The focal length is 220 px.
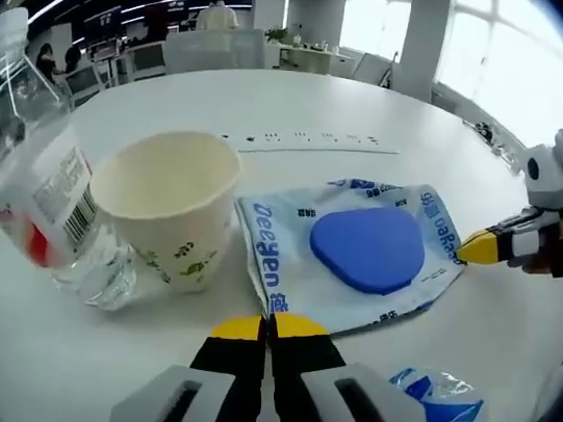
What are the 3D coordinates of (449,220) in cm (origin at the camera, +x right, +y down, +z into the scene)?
(17.2, 0.8, 17.7)

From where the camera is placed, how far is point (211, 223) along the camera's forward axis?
0.291ft

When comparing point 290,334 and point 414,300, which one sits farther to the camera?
point 414,300

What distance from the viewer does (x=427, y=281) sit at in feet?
0.467

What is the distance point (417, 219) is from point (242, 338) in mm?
196

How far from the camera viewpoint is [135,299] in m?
0.115

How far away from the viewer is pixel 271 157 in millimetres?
248

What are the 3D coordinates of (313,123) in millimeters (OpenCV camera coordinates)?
(54, -144, 339)

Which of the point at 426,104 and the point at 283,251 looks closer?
the point at 283,251

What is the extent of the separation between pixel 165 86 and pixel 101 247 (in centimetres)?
58.0

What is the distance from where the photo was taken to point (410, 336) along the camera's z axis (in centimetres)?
11.9

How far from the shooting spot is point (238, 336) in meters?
0.084

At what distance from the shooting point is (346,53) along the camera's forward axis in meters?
3.062

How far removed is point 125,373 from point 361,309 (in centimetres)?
15.6

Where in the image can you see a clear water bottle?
(42, 200)

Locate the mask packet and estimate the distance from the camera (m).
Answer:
(292, 265), 0.142 m

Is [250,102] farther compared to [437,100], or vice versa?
[437,100]

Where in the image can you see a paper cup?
(171, 217)

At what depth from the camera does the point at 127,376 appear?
7.7cm
